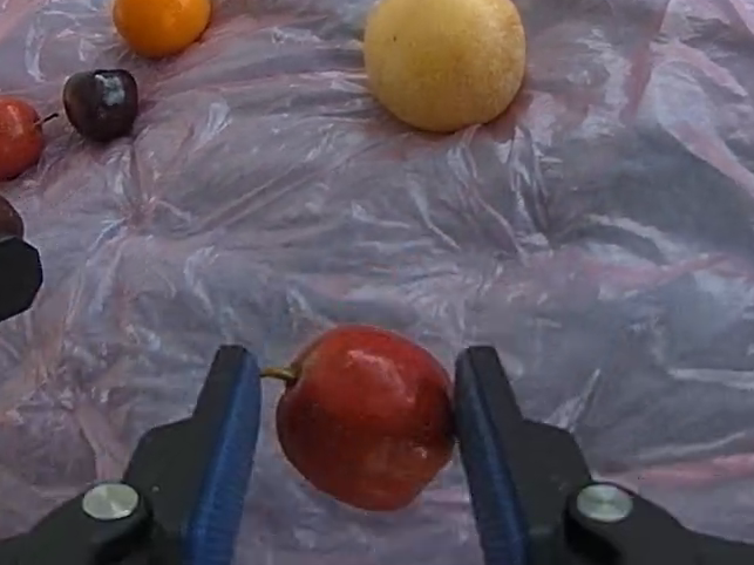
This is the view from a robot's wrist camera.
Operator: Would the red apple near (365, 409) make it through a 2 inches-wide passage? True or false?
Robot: true
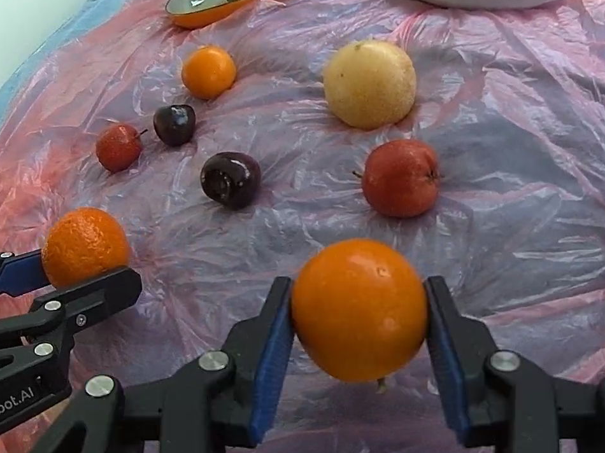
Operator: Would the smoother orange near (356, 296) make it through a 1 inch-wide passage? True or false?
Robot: false
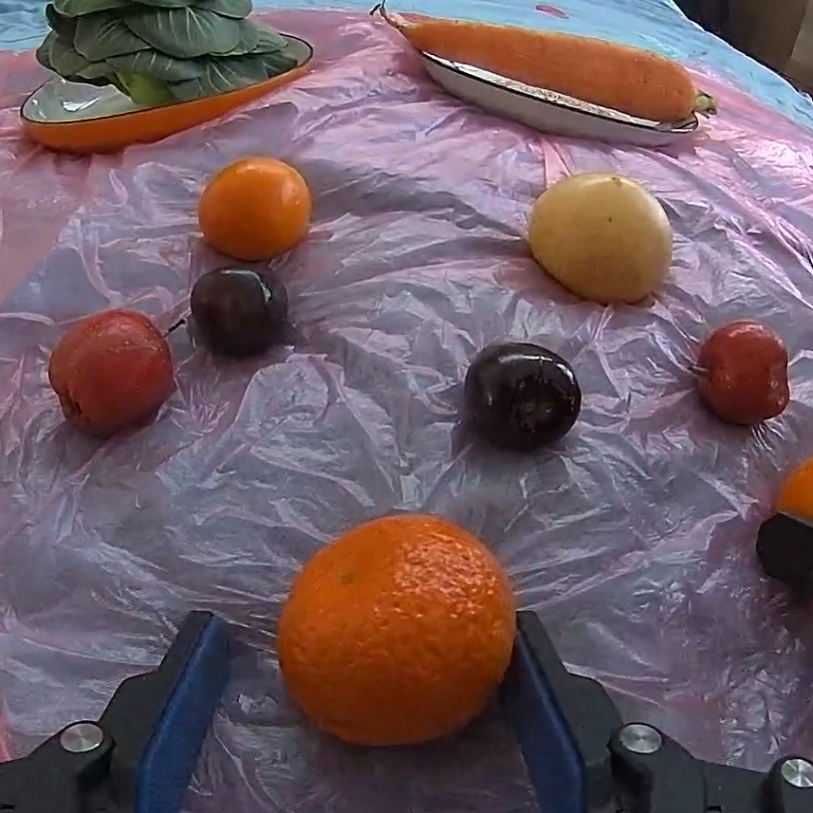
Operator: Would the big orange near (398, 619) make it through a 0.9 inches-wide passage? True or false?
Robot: false
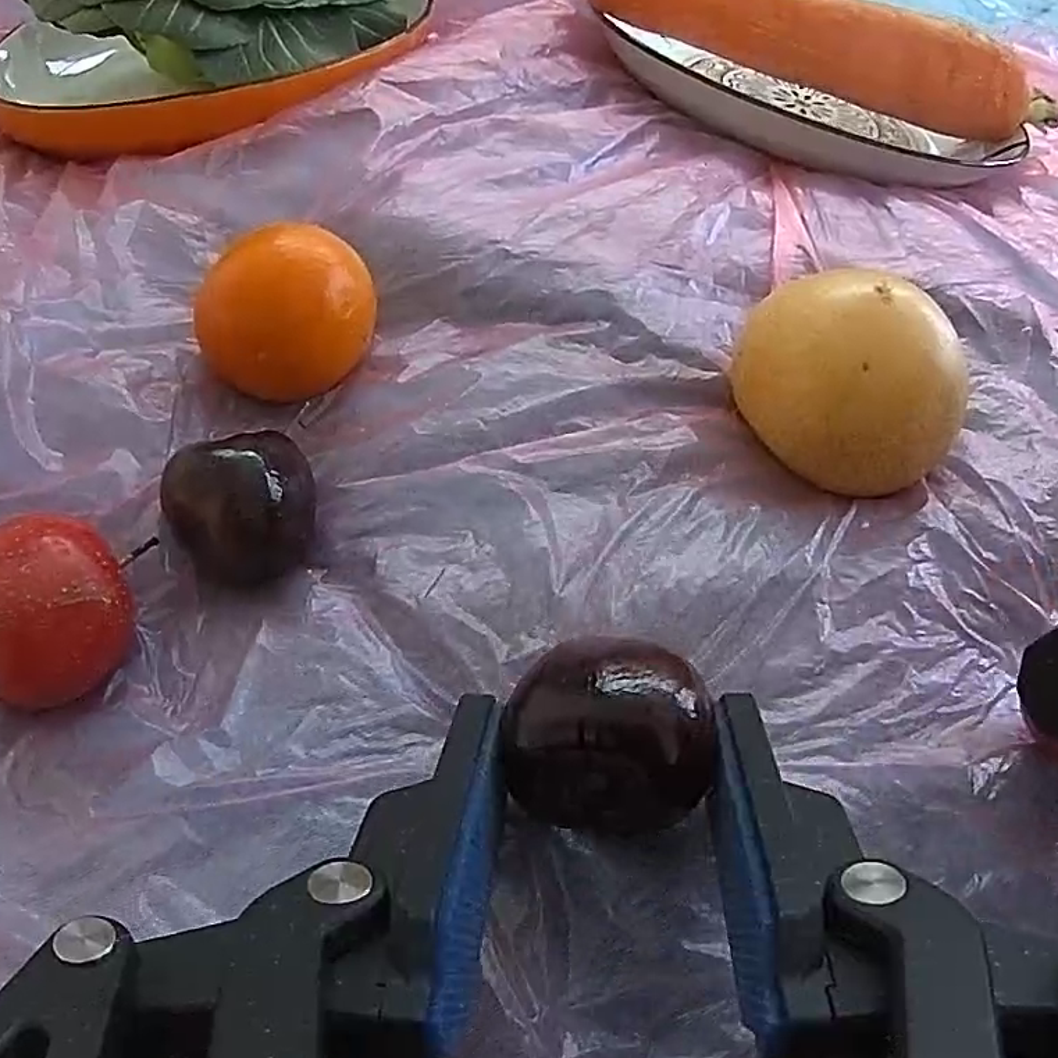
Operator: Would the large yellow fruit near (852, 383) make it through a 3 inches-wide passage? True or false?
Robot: true
